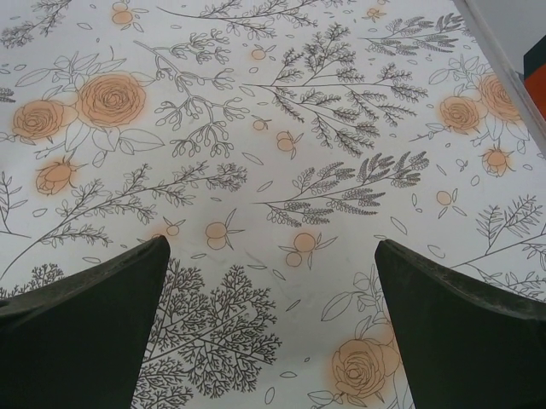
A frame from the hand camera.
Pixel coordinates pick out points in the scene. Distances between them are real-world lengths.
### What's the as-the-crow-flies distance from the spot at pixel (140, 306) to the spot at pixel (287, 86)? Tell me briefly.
About 6.2in, straight-line.

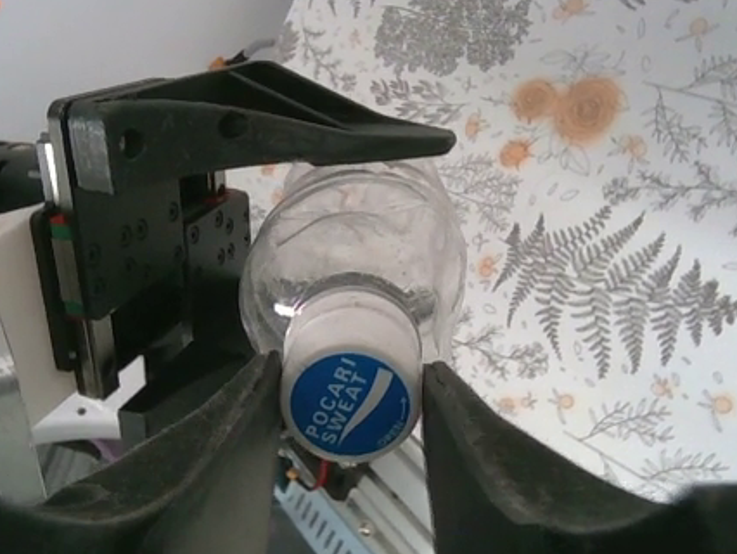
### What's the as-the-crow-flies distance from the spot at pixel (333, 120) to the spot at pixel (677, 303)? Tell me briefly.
About 10.0in, straight-line.

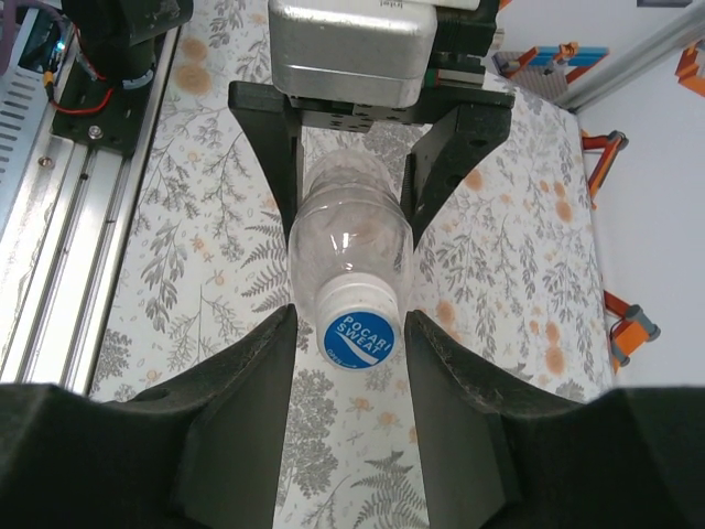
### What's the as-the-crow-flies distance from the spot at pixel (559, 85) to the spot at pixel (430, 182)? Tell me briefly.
About 32.5in, straight-line.

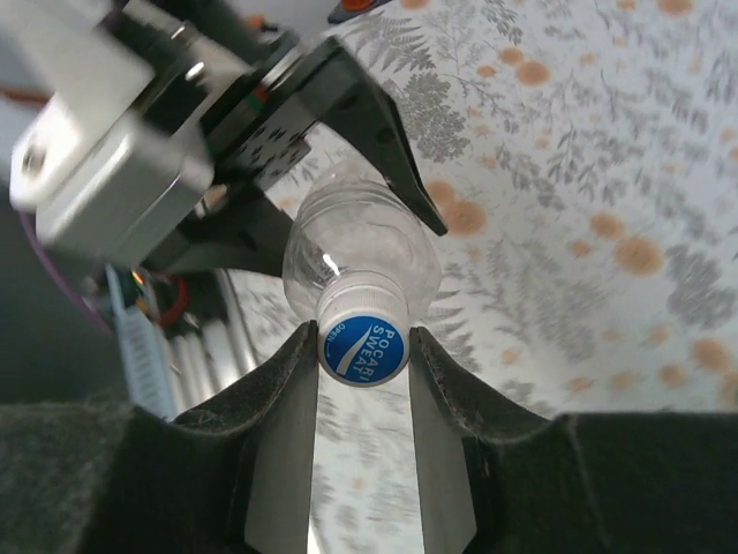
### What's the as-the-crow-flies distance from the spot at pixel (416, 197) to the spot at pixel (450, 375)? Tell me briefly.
About 5.0in, straight-line.

